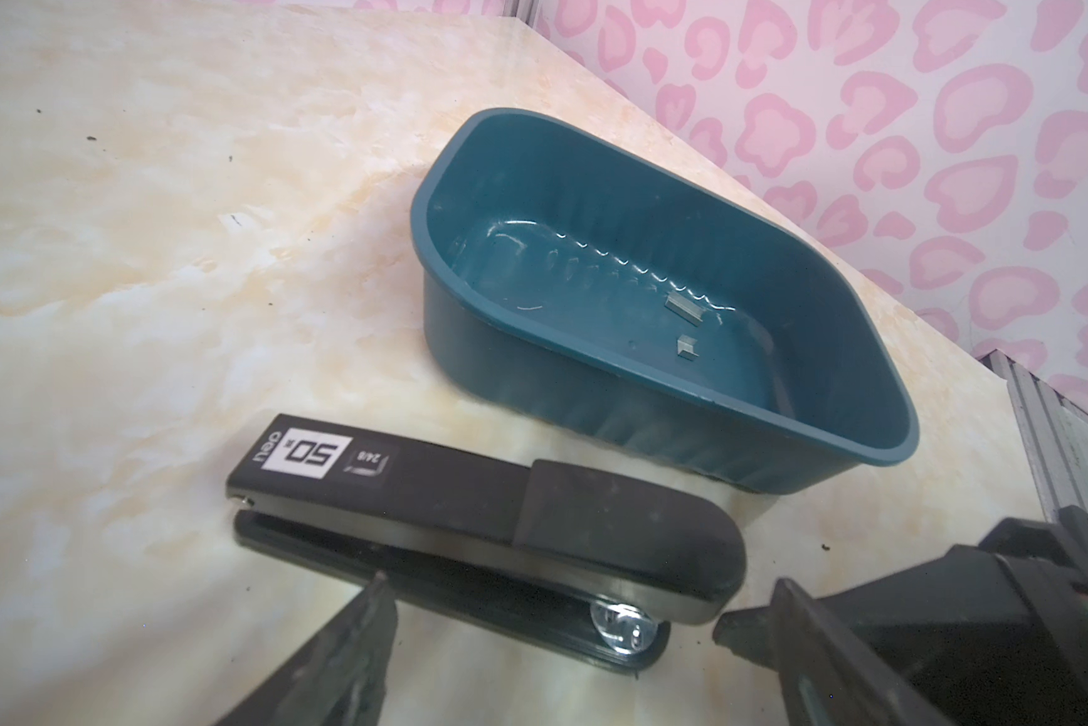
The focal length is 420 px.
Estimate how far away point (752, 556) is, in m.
0.198
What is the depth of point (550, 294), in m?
0.250
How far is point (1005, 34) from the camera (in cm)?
38.5
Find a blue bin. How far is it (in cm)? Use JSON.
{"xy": [559, 232], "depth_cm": 27.6}
